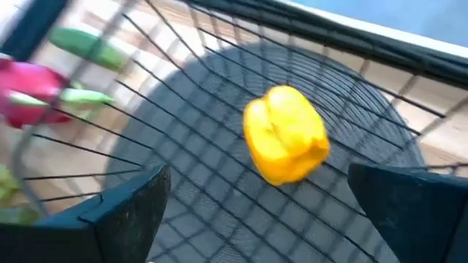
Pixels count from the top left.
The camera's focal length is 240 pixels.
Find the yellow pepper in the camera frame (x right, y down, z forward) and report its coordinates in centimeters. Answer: (3.8, -0.1, 19.5)
